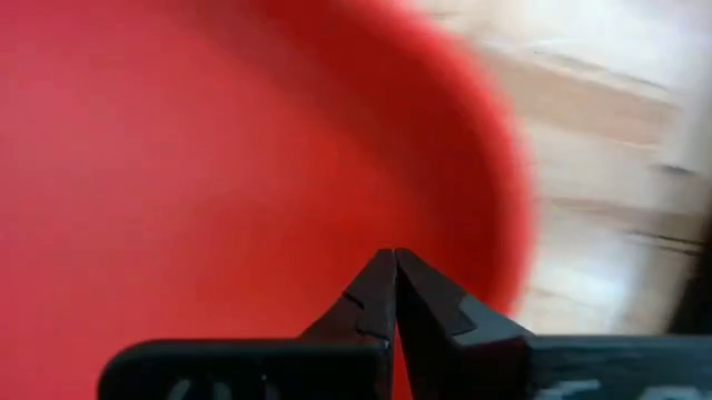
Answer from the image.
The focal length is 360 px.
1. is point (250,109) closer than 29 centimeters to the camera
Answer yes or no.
Yes.
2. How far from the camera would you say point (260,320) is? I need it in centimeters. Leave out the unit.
12.8
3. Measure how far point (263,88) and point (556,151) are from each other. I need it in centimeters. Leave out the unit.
10.1
